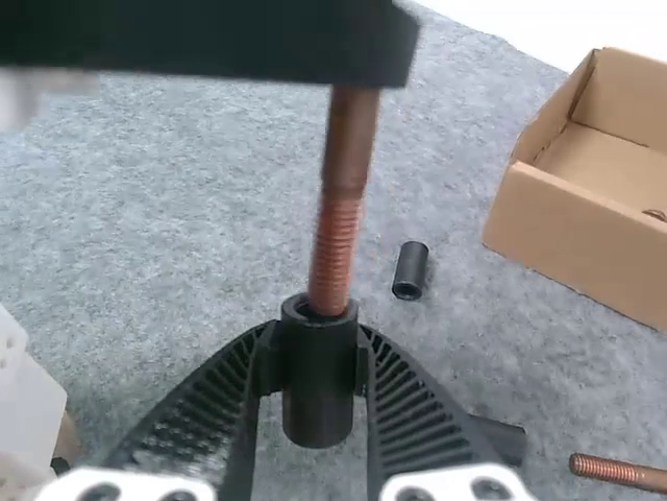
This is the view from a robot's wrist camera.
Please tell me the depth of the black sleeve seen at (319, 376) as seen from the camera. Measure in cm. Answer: 11.5 centimeters.
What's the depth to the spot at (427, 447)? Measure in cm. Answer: 8.3 centimeters.
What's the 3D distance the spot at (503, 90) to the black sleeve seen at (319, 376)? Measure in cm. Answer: 40.5 centimeters.
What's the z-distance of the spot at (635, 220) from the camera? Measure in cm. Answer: 24.2 centimeters.
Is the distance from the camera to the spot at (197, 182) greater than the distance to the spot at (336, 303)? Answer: Yes.
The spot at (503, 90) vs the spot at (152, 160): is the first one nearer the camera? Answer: No.
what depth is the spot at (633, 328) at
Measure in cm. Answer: 27.9 centimeters.
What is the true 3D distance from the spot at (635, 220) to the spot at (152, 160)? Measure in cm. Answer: 31.7 centimeters.
